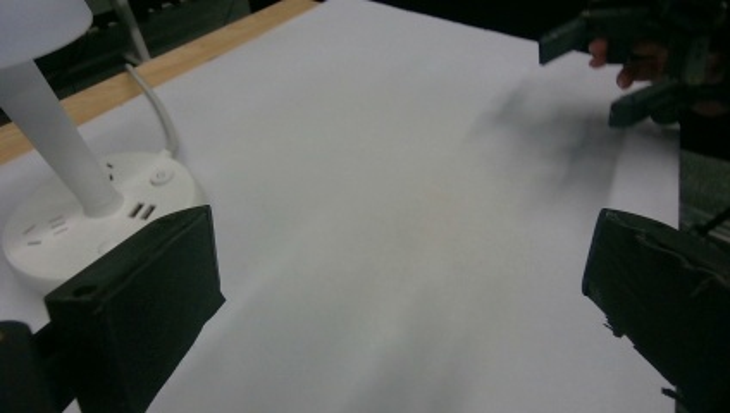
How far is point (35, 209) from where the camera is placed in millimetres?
242

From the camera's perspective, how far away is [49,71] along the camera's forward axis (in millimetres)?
1614

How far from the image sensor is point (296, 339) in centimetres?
22.1

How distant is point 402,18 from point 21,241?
0.516 metres

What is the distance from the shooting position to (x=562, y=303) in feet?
0.796

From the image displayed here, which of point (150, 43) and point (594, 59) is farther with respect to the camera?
point (150, 43)

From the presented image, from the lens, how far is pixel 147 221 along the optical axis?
0.790 ft

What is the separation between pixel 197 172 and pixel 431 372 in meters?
0.242

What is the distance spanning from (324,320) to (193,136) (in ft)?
0.738

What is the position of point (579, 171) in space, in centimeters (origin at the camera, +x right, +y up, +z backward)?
(19.0, 3.2, -33.0)

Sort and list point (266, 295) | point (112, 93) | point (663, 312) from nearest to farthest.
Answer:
point (663, 312) → point (266, 295) → point (112, 93)

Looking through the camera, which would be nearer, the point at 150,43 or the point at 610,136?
the point at 610,136

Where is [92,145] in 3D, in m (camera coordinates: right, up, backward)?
(-0.247, 0.056, -0.335)

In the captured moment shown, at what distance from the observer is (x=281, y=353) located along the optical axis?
8.48 inches

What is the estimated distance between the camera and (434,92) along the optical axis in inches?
16.31

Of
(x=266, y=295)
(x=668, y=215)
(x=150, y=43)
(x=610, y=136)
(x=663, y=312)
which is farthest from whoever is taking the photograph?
(x=150, y=43)

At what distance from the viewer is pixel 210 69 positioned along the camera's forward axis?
43.4cm

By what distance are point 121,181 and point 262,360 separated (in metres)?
0.163

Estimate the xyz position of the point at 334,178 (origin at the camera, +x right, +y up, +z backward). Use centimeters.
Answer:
(-2.6, 2.4, -31.6)

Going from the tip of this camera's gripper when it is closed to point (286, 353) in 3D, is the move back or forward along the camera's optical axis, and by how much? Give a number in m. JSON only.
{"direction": "forward", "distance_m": 0.102}

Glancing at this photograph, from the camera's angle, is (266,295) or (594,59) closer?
(266,295)

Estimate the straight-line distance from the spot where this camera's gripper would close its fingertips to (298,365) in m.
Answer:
0.137

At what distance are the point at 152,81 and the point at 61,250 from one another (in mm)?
293

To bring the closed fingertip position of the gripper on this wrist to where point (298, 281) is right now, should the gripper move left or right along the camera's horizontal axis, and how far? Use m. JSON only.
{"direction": "left", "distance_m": 0.054}

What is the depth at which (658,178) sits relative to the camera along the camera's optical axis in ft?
1.063

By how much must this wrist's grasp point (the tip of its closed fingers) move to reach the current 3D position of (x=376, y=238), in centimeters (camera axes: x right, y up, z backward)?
(-0.2, -1.6, -16.2)

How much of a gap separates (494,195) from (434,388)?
16.5 cm
